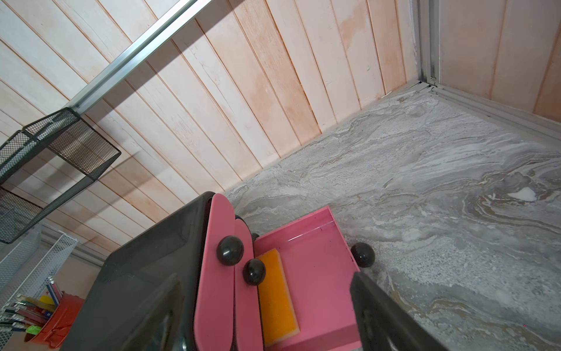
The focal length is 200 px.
Query: If the black knob at (230, 245) were removed, would the number of items to the left of the gripper, from the camera's view, go down?
Result: yes
Query: With y measured upward from the image's bottom edge, is the y of the sponge at (279, 321) greater than the y of the black knob at (230, 245)?
Result: no
